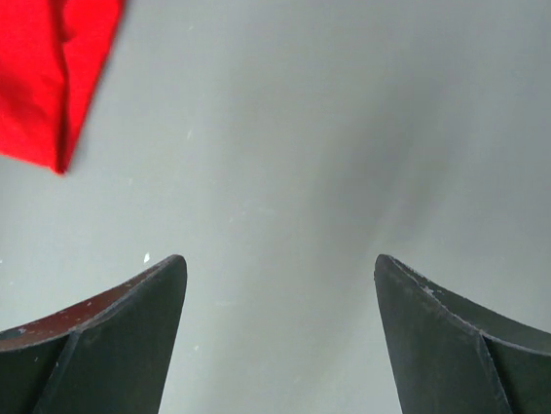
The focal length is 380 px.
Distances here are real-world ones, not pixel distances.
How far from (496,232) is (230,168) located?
6.66 inches

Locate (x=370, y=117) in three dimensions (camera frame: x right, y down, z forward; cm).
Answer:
(5.7, -5.3, 22.6)

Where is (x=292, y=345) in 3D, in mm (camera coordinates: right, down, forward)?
(12, 97, 264)

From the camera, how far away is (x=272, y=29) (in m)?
0.237

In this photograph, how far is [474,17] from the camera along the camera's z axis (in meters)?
0.200

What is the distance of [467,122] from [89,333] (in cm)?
20.9

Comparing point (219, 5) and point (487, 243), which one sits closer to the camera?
point (487, 243)

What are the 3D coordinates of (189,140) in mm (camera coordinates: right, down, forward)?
(-59, -46, 266)

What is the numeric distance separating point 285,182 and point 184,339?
147 millimetres

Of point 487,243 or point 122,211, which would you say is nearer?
point 487,243

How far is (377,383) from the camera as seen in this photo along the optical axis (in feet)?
0.816

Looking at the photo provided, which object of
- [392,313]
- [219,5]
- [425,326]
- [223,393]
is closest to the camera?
[425,326]

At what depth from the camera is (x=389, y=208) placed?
0.230 meters

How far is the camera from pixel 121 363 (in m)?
0.091

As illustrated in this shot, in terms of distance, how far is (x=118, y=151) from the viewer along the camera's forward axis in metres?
0.287

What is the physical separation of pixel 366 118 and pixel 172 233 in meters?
0.158

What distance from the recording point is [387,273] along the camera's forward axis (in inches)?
5.18

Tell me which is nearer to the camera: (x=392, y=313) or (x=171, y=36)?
(x=392, y=313)

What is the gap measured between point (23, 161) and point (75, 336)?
30.4cm

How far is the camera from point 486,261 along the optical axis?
0.216 meters

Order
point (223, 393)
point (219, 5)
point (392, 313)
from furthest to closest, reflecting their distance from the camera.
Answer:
point (223, 393)
point (219, 5)
point (392, 313)

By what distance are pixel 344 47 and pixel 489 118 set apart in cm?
9.2

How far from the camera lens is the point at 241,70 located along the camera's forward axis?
0.247 meters
